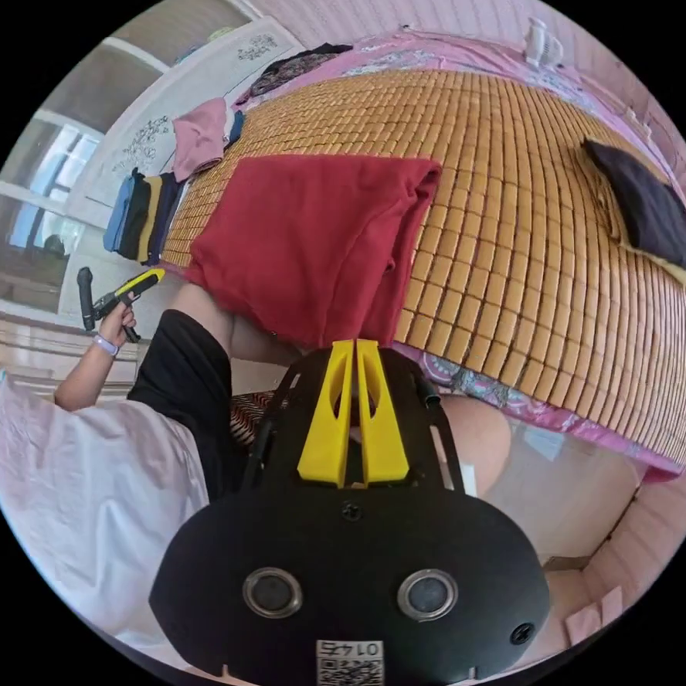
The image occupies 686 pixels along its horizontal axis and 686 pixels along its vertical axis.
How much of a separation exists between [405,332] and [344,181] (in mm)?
250

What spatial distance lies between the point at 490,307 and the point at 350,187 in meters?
0.263

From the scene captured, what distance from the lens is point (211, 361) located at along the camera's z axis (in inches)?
15.63

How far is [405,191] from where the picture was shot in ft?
0.793

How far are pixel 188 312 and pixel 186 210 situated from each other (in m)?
0.525

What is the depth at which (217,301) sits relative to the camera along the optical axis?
0.429m

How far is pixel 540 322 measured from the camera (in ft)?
0.660

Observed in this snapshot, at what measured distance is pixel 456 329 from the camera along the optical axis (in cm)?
24.4

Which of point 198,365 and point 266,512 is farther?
point 198,365

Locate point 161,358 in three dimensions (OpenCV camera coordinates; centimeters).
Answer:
(-34.8, 3.0, 33.1)

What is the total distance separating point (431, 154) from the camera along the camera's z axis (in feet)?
0.903

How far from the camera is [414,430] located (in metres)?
0.069

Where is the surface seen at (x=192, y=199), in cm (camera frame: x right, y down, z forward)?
(-56.1, -52.3, 58.8)

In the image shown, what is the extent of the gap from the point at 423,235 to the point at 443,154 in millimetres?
185

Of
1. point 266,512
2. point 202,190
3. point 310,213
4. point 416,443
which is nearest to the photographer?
point 266,512

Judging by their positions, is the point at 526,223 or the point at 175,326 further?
the point at 175,326

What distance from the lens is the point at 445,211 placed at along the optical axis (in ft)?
0.847

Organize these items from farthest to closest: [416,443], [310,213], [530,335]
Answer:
[310,213], [530,335], [416,443]

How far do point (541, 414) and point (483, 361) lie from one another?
0.124 meters

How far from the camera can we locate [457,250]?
0.818 ft

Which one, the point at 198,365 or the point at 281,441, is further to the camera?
the point at 198,365

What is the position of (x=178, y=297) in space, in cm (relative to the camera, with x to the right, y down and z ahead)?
(-37.5, -10.1, 40.7)
